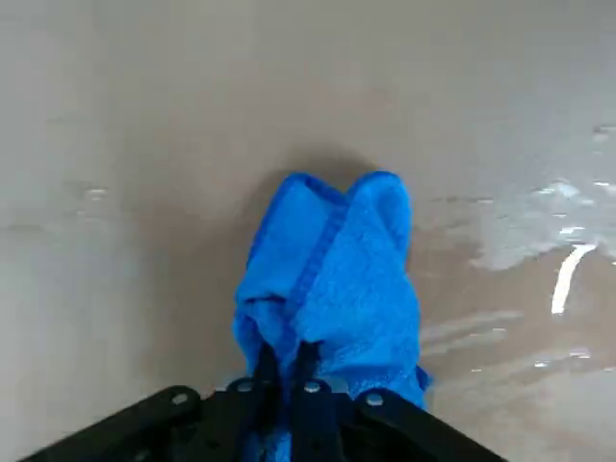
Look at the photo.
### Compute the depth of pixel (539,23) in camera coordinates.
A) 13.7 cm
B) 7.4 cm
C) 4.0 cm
A

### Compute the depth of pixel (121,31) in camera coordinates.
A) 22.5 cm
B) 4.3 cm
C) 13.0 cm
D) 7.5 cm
C

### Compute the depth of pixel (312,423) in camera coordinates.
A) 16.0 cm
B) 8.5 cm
B

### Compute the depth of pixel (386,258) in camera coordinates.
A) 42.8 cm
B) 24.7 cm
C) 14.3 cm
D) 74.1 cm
C

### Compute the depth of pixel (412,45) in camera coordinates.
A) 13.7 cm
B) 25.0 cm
A

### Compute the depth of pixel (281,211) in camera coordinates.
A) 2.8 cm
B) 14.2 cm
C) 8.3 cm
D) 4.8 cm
B

